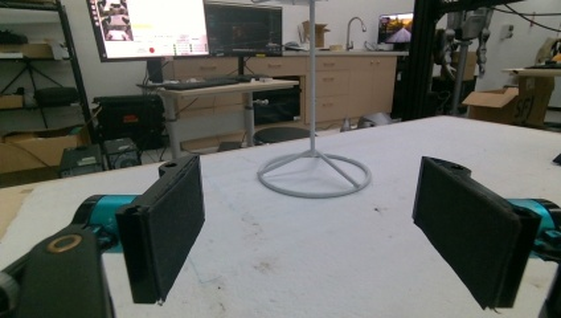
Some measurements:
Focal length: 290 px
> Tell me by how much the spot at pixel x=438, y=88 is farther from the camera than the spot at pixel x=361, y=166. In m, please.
2.54
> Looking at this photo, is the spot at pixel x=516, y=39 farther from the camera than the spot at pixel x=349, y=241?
Yes.
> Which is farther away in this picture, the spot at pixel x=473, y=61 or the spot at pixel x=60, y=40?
spot at pixel x=473, y=61
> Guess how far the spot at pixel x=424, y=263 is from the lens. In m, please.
0.20
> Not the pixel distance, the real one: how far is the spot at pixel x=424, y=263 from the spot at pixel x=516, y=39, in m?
4.48
